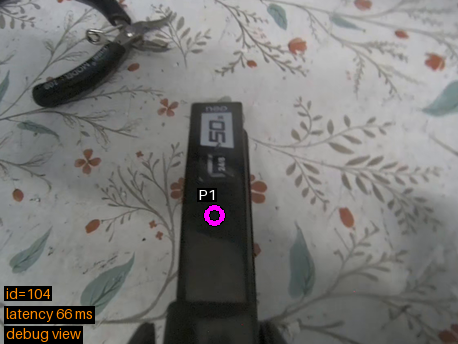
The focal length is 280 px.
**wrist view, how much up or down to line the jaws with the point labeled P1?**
up 35 mm

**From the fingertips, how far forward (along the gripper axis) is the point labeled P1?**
18 mm

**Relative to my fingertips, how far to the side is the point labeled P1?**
right 4 mm

